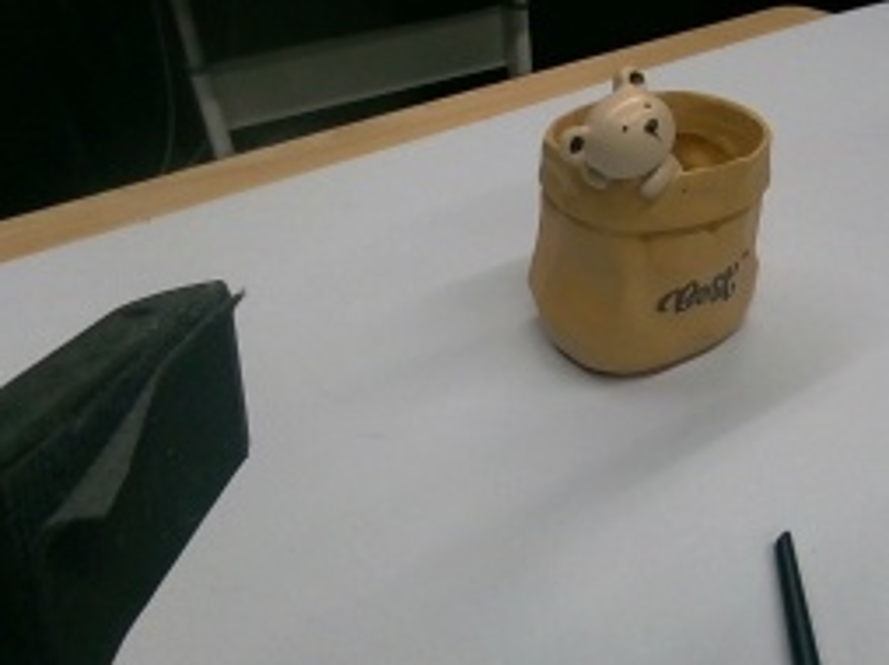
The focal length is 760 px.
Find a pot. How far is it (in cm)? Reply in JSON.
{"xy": [649, 239], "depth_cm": 23.9}
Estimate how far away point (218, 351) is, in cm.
8.3
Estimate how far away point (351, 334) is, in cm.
29.9
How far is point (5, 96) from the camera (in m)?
1.413
